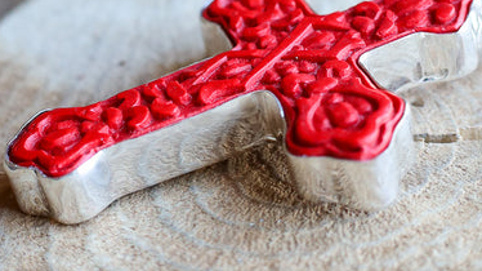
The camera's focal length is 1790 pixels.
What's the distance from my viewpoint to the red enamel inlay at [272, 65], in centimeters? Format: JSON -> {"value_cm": 14.7}
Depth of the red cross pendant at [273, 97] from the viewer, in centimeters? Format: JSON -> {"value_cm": 14.3}
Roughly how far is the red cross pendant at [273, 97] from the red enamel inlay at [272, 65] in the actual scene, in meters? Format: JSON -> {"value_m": 0.005}
